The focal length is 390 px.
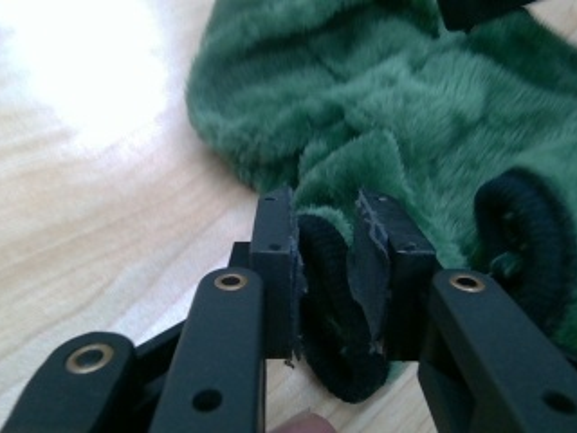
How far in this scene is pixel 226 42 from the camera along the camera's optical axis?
142 millimetres

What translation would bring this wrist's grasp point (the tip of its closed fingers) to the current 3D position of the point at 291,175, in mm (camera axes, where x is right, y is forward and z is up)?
(-8, 13, 21)

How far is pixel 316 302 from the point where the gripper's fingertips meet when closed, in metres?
0.02

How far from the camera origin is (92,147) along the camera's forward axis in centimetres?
14.7

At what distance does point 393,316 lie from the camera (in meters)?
0.08

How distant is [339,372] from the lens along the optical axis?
0.09m

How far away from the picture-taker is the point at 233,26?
14.5cm

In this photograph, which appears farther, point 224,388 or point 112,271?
point 112,271

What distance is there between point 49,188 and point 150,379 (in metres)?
0.10

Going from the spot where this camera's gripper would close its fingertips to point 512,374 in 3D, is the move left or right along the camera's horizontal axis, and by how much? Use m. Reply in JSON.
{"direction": "right", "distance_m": 0.021}

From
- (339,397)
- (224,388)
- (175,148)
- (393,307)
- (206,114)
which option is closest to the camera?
(224,388)

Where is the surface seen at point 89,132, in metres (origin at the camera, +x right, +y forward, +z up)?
(-0.077, 0.151, 0.033)

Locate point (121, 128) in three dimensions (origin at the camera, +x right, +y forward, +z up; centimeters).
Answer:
(-6.6, 15.3, 3.5)

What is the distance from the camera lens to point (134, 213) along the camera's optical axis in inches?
5.28

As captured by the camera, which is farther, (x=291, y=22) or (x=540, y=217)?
(x=291, y=22)

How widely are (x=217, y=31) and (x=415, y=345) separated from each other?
0.13 m

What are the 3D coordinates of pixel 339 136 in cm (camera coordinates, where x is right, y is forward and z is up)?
(1.5, 11.7, 2.4)

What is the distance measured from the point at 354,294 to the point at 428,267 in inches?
0.89

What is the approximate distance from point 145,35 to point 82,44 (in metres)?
0.03

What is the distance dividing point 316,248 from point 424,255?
0.092ft

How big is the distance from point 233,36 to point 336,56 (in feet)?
0.14

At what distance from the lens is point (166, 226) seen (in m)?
0.13

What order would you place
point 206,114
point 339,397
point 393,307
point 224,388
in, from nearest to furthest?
point 224,388
point 393,307
point 339,397
point 206,114

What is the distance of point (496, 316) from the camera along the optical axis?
62mm

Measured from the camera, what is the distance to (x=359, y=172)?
103 mm

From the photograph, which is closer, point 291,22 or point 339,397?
point 339,397

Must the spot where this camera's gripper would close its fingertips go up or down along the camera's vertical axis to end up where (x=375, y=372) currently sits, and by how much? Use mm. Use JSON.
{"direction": "down", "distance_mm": 28}
